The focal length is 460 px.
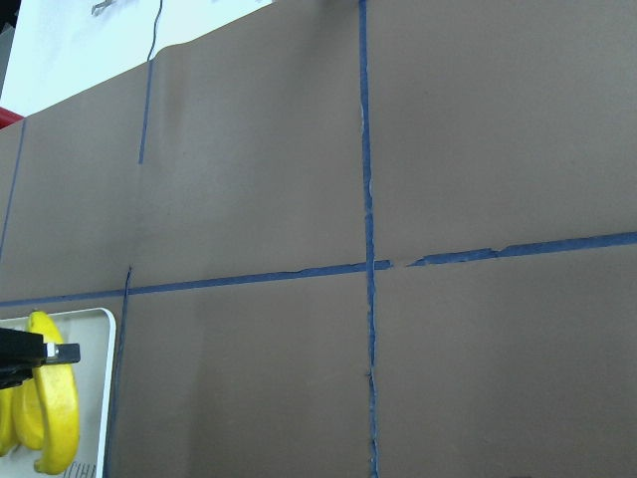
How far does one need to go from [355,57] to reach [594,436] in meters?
0.47

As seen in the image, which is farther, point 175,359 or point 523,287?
point 175,359

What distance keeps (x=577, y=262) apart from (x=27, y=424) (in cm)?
77.1

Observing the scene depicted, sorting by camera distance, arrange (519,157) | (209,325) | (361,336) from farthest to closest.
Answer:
(209,325) > (361,336) > (519,157)

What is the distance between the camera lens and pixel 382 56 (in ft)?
1.80

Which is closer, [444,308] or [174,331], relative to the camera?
[444,308]

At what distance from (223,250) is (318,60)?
0.912 feet

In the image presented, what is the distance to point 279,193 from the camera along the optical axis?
58.2 cm

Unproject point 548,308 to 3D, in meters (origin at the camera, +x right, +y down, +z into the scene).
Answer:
(0.199, 0.062, 0.400)

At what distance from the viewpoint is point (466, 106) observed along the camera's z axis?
479mm

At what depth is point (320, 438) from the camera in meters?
0.48

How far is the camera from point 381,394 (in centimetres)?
45.8

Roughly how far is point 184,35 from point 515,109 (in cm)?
70.9

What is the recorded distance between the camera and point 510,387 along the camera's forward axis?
40.2 cm

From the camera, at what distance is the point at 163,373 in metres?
0.61

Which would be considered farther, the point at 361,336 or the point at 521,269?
the point at 361,336

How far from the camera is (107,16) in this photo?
1097 mm

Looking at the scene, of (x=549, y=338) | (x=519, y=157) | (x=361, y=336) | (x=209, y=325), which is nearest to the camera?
(x=549, y=338)

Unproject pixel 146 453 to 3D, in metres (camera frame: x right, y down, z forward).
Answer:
(-0.225, 0.282, 0.598)

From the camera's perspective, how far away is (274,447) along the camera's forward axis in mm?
505

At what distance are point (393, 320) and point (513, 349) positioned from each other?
0.12m

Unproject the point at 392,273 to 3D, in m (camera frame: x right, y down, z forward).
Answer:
(0.076, 0.038, 0.481)

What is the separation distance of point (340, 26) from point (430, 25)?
0.404ft
